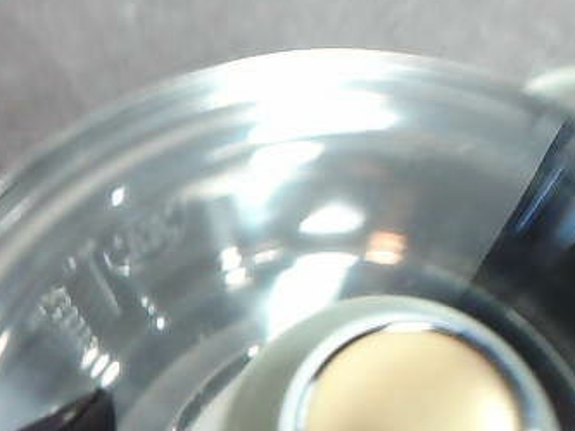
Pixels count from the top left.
Tell me how far into the scene point (453, 414) sits, measured from the camera. (in millimeters) Reply in plain English. Answer: In camera coordinates, point (453, 414) has a depth of 135mm.
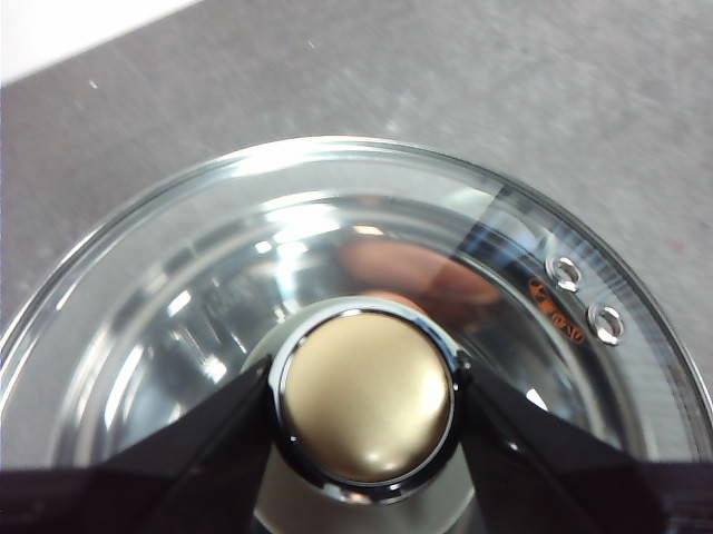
Tell me how far into the scene point (635, 58) sits, measured from the camera. (in millimeters) Reply in plain English. Answer: In camera coordinates, point (635, 58) has a depth of 542mm.
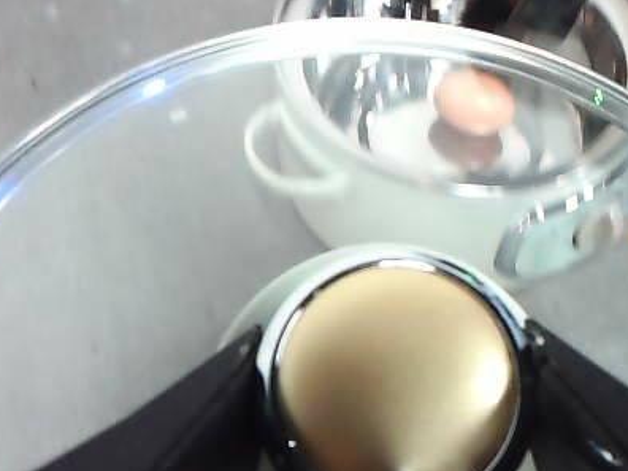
Tell me how far into the scene point (179, 406) sits, measured from the camera. (in millimeters) Reply in plain English. Answer: In camera coordinates, point (179, 406) has a depth of 101mm.
